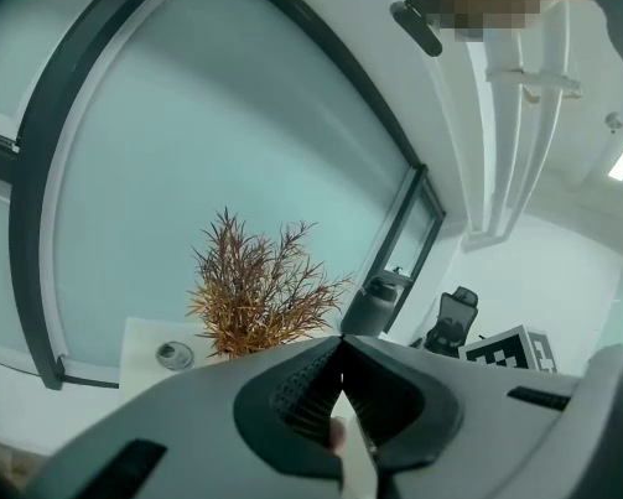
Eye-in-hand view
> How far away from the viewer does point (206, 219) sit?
629 millimetres
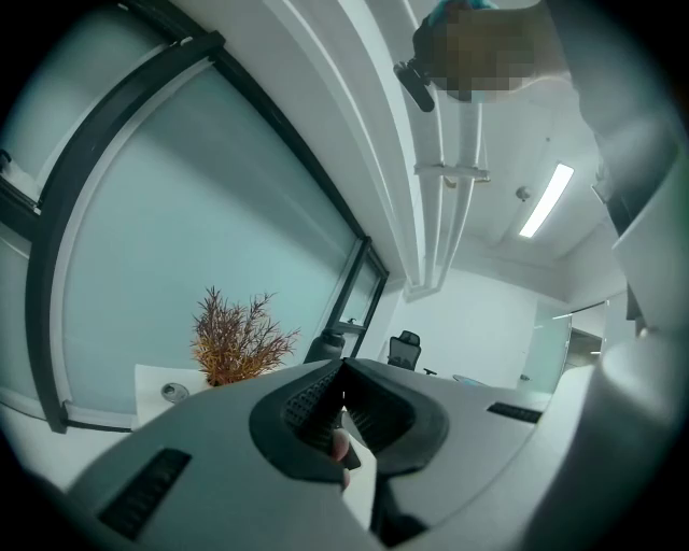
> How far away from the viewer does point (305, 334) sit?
1236 millimetres
